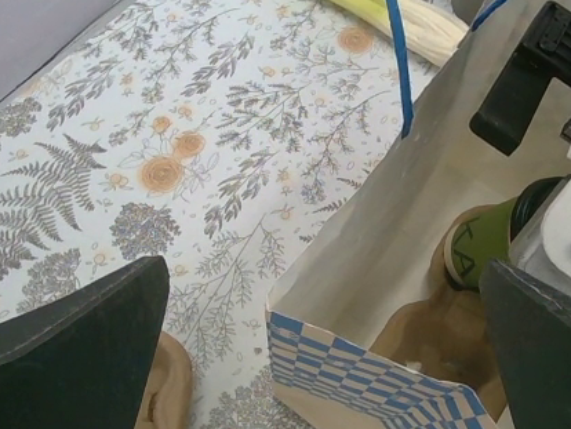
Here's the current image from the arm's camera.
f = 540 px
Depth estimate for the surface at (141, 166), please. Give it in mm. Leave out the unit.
538

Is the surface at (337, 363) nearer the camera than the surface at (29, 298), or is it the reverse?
surface at (337, 363)

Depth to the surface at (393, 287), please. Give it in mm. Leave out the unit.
479

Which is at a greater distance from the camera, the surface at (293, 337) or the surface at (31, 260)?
surface at (31, 260)

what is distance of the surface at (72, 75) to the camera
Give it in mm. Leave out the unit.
587

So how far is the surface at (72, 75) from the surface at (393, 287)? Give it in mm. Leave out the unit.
400

